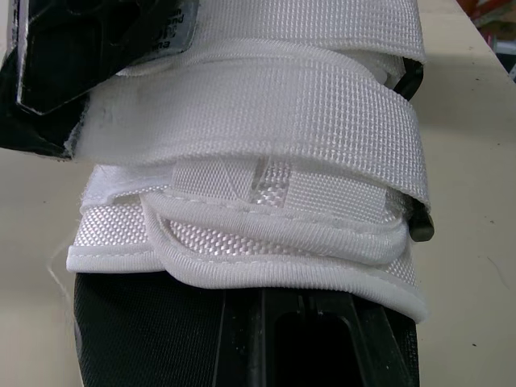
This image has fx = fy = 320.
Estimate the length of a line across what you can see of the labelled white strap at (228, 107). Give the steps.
Real size ≈ 7.6 cm
Endpoints: (93, 90), (418, 131)
Size in pixels = √((418 − 93)² + (131 − 90)²) = 328 px
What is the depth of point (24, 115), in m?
0.061
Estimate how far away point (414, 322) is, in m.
0.070
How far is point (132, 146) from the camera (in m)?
0.070
